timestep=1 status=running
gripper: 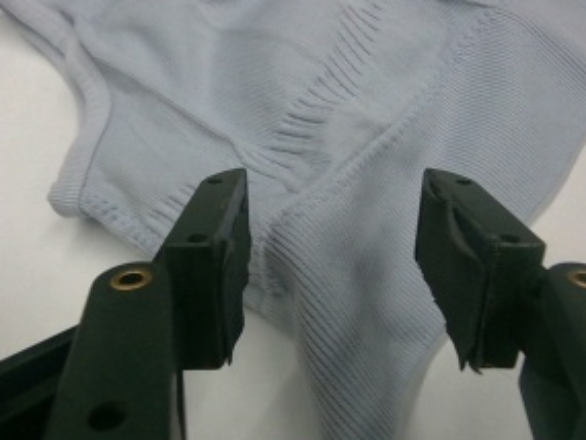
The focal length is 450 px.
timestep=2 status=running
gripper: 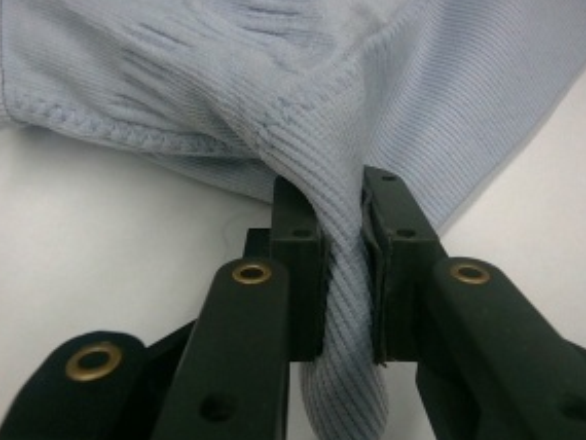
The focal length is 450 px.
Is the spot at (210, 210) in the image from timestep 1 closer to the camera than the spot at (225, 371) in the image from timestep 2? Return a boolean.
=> false
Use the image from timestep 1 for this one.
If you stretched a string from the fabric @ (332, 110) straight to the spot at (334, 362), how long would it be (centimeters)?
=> 8.5 centimeters
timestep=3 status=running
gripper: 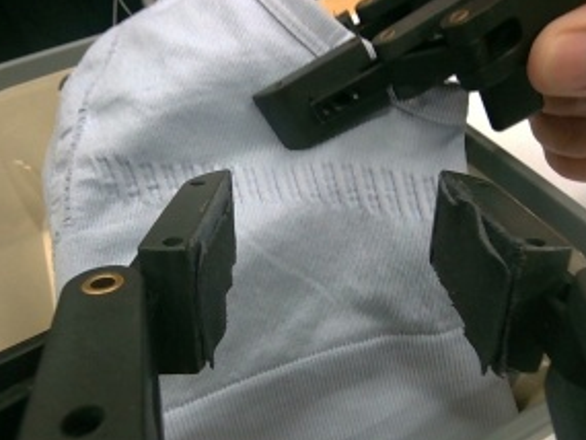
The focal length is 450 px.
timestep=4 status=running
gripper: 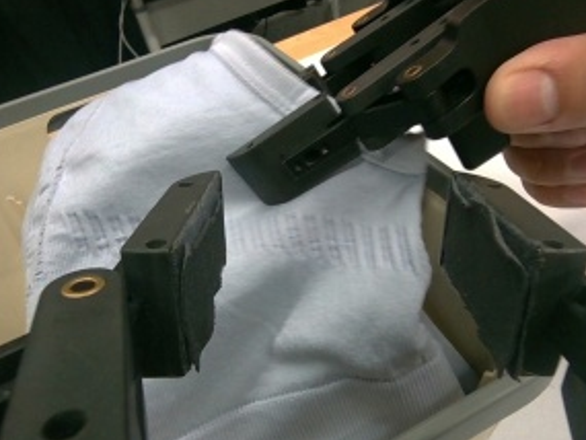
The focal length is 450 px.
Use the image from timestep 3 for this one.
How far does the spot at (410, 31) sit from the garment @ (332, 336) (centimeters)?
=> 9.7 centimeters
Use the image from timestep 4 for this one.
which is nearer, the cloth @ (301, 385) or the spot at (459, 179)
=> the spot at (459, 179)
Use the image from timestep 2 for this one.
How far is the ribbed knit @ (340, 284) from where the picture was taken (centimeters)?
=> 9.0 centimeters
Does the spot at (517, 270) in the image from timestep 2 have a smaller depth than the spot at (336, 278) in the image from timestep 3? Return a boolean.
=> true
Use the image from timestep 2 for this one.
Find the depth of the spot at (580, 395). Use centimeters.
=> 5.0 centimeters
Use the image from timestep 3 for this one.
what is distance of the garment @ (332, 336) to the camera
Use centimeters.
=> 14.9 centimeters
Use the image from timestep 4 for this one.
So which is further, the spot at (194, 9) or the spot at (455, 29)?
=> the spot at (194, 9)
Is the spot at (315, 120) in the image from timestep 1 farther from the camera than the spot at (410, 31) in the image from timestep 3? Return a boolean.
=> true
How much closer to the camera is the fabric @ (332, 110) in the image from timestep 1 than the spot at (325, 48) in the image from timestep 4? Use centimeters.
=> 35.1 centimeters
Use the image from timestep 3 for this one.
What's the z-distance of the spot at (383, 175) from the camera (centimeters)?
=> 15.3 centimeters
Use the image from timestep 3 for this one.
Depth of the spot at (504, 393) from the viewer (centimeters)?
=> 14.5 centimeters
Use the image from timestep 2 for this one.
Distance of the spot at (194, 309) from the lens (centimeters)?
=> 11.0 centimeters
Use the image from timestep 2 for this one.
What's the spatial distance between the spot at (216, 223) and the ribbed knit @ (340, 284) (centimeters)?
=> 4.3 centimeters
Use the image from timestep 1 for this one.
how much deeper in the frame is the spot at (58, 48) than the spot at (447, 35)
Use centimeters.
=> 4.6 centimeters
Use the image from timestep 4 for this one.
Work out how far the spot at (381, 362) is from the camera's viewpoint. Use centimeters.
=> 15.5 centimeters
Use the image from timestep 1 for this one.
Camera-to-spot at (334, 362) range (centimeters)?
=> 10.0 centimeters
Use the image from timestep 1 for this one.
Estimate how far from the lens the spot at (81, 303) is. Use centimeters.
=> 14.8 centimeters
